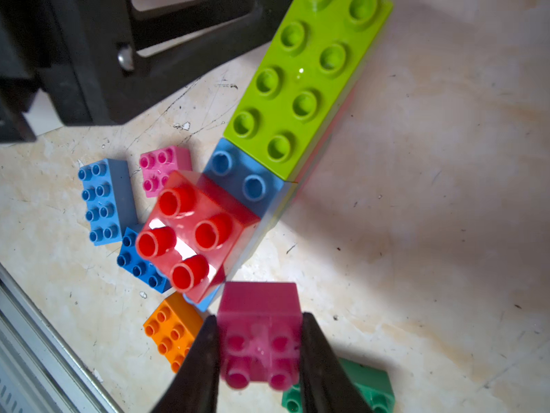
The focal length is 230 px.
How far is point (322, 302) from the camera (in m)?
0.16
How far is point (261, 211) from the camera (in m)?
0.10
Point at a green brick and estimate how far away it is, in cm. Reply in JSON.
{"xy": [310, 67], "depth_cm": 9.1}
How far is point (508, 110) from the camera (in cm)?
12.7
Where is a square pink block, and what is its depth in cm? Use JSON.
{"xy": [260, 316], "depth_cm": 8.3}
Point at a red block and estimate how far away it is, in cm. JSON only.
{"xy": [196, 234], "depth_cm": 8.9}
